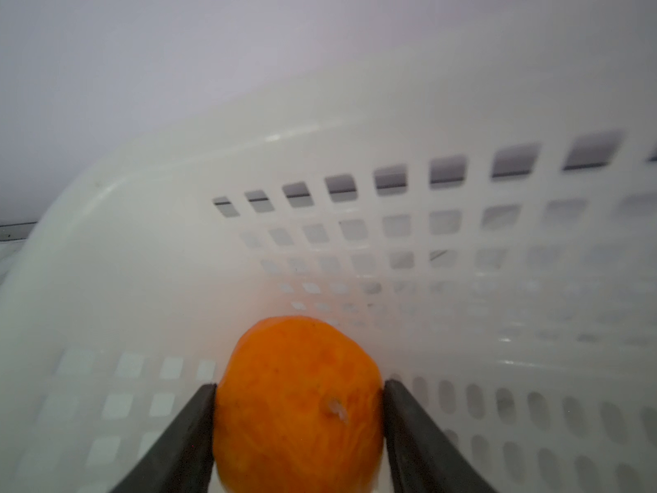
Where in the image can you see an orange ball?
(298, 418)

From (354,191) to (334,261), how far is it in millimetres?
26

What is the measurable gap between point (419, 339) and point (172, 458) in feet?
0.311

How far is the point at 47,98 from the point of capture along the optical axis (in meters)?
0.142

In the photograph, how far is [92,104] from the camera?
14.3 cm

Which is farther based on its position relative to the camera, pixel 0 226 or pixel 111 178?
pixel 0 226

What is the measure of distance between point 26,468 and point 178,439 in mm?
34

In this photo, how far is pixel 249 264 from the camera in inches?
3.73

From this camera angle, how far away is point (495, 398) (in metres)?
0.113

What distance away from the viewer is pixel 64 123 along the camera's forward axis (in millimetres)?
159

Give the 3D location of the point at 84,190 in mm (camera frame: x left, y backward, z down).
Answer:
(68, -69, -15)

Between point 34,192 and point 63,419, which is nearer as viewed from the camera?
point 63,419

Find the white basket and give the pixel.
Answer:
[336,141]

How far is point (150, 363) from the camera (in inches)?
3.24

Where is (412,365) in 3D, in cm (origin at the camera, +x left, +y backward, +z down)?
(-3.5, -12.4, 4.7)

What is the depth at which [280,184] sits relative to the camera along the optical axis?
0.065 meters

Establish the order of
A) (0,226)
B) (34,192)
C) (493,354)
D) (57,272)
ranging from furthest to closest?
(0,226), (34,192), (493,354), (57,272)

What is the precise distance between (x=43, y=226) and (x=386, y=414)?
4.49 inches

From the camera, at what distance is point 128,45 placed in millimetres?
113
